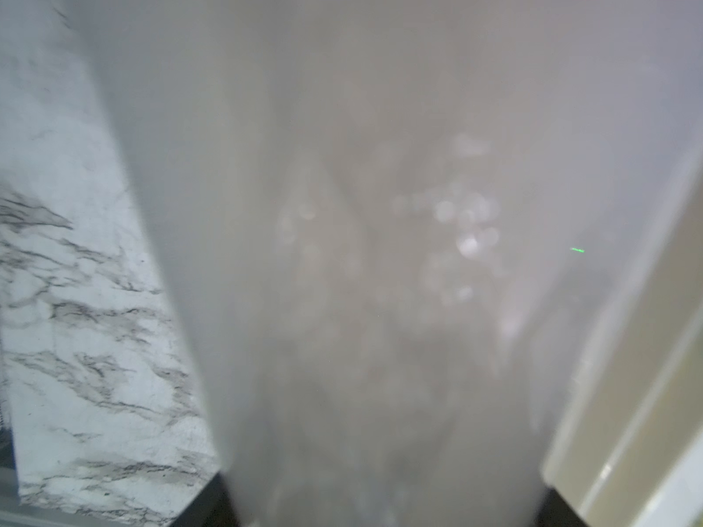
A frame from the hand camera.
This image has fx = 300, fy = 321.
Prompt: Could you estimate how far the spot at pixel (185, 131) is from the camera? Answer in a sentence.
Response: The range from the camera to the spot at pixel (185, 131) is 0.146 meters.

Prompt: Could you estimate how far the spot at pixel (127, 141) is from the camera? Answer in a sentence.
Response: The range from the camera to the spot at pixel (127, 141) is 0.149 meters.

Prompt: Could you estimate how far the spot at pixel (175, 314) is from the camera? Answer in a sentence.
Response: The range from the camera to the spot at pixel (175, 314) is 0.179 meters.

